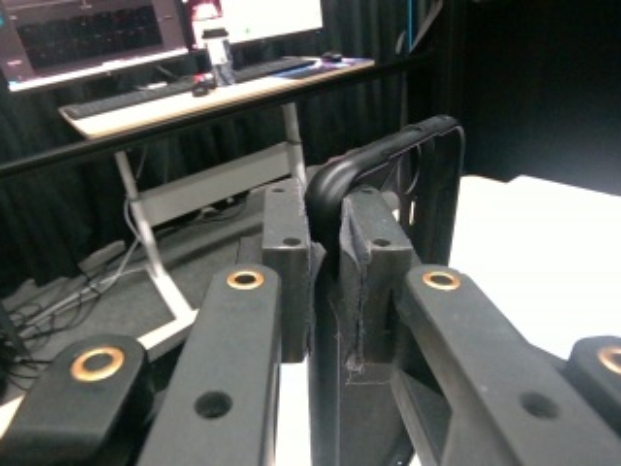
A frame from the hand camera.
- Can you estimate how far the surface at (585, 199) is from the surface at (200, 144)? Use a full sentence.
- The straight-line distance between the surface at (200, 144) and the surface at (585, 199) is 1.74 m.
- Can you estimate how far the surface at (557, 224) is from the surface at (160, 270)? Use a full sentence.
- The straight-line distance between the surface at (160, 270) and the surface at (557, 224) is 1.52 m.
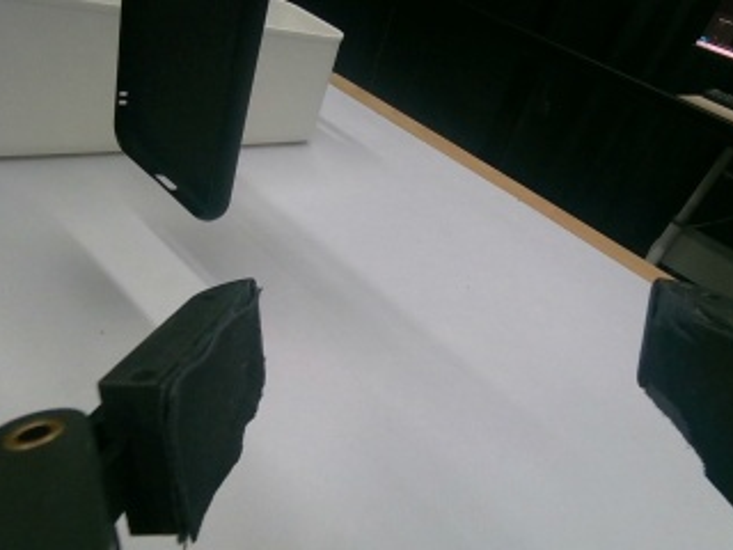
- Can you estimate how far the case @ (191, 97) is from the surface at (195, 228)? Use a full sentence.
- The straight-line distance between the surface at (195, 228) and the case @ (191, 97) is 0.12 m.
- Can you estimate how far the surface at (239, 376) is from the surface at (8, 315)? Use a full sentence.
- The straight-line distance between the surface at (8, 315) and the surface at (239, 376) is 0.19 m.
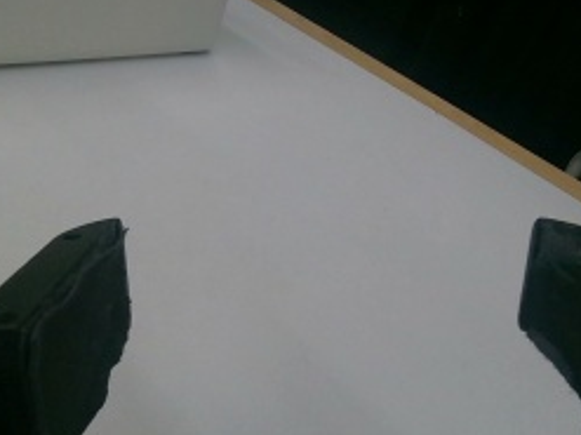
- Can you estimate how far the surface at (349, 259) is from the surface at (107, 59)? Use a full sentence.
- The straight-line distance between the surface at (107, 59) and the surface at (349, 259) is 0.23 m.
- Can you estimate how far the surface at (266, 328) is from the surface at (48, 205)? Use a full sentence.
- The straight-line distance between the surface at (48, 205) and the surface at (266, 328) is 0.12 m.
